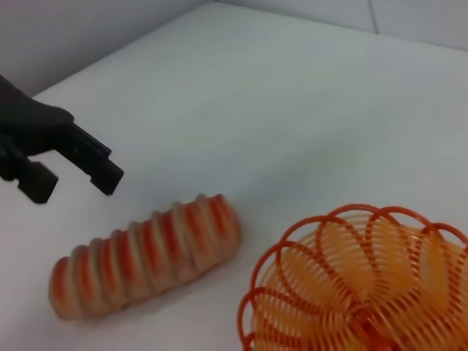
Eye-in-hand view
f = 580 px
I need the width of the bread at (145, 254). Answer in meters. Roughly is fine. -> 0.06 meters.
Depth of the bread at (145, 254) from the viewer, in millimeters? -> 405 millimeters.
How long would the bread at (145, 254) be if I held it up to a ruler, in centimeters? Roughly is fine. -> 14 centimeters.
